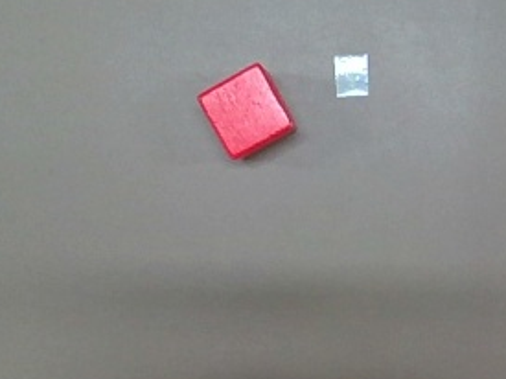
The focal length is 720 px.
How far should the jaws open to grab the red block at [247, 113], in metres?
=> 0.053
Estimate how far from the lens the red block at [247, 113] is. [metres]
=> 0.484
